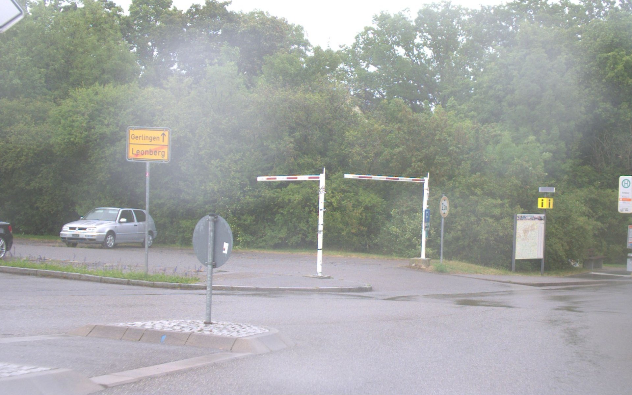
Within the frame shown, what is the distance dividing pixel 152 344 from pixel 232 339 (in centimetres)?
97

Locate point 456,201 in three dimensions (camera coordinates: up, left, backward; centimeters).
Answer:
(-24, -405, -3212)

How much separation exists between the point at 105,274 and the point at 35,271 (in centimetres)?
133

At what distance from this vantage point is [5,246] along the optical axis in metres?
24.5

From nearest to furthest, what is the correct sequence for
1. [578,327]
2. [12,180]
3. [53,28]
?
[578,327] → [12,180] → [53,28]

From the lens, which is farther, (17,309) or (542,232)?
(542,232)

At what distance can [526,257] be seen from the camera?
129 ft

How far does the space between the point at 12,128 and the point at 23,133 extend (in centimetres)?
198

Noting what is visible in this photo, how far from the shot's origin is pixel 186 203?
4253 cm

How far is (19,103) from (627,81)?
34338mm

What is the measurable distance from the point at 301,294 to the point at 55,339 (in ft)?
32.8

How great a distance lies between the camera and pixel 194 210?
42377 mm

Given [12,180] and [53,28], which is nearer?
[12,180]

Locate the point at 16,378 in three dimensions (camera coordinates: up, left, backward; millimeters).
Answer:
(-1216, 1968, -7470)

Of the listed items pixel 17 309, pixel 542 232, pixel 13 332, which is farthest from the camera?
pixel 542 232

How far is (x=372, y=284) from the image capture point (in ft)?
78.7

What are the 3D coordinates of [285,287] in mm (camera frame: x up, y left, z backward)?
(-1846, 563, -22316)

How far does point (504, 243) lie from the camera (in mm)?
39703

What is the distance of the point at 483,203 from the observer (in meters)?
40.8

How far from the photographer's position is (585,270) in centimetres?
4129

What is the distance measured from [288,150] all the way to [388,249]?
229 inches

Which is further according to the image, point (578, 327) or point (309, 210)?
point (309, 210)

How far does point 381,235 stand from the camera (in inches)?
1630
